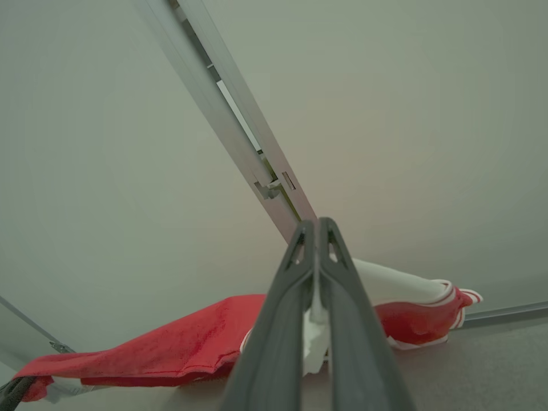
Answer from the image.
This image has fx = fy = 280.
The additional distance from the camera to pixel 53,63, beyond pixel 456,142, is 8.2 cm.
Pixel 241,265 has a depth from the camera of 58.4 cm.
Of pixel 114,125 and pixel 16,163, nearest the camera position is pixel 114,125.
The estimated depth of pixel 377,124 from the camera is 38.1 cm.
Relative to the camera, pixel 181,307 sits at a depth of 70.5 cm.
